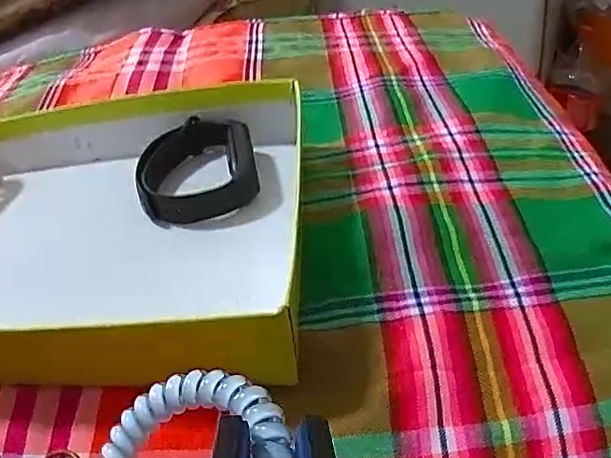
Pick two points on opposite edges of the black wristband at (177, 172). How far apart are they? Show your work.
True span ~ 5.4 cm
Endpoints: (136, 182), (254, 156)
Apparent span = sqrt((254 - 136)**2 + (182 - 156)**2) = 121 px
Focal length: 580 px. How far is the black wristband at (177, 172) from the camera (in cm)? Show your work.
Depth = focal length * true span / apparent span = 580 * 5.4 / 121 = 25.9 cm
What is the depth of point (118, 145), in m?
0.285
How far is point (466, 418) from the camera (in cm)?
16.2
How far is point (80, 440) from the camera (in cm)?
17.5
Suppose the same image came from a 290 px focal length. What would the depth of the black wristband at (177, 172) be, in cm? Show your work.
Depth = focal length * true span / apparent span = 290 * 5.4 / 121 = 12.9 cm
